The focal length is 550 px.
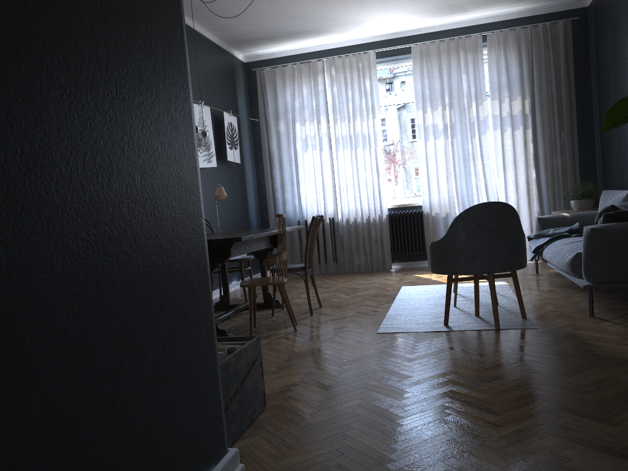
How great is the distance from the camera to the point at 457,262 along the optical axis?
11.5 feet

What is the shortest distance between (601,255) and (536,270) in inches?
88.3

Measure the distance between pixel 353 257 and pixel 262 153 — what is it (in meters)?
1.84

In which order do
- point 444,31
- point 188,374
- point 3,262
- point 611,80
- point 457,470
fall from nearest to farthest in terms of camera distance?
1. point 3,262
2. point 188,374
3. point 457,470
4. point 611,80
5. point 444,31

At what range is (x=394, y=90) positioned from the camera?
7.28 m

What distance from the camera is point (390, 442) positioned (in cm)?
195

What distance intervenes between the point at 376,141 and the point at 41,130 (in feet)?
20.0

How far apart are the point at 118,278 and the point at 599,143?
21.1 ft

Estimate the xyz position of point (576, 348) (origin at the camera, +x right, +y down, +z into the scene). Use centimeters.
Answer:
(139, 60, 290)

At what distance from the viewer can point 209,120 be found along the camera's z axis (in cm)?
601

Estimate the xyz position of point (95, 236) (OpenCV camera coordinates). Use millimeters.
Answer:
(-492, 1, 1236)

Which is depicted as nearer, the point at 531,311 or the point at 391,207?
the point at 531,311

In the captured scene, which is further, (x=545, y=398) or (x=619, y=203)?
(x=619, y=203)

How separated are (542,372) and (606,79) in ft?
15.1

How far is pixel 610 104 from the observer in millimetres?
5884

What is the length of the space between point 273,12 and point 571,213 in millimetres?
3722

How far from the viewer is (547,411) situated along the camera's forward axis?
2.11 m

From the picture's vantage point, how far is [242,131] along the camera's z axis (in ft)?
23.8

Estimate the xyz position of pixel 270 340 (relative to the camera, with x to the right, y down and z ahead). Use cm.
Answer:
(-30, 71, 372)

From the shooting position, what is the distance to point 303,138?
7.20m

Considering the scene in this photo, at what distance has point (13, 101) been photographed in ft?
3.38

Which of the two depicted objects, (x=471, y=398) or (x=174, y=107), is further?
(x=471, y=398)

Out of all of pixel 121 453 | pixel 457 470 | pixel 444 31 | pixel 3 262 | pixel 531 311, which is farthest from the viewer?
pixel 444 31
